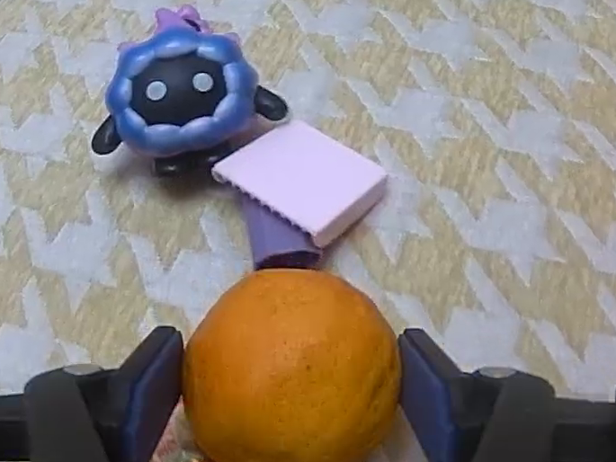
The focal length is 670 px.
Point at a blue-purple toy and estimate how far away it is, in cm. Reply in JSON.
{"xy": [183, 89], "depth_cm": 20.3}
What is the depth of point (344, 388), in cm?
12.2
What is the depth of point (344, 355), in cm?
12.4
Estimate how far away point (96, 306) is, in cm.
20.6
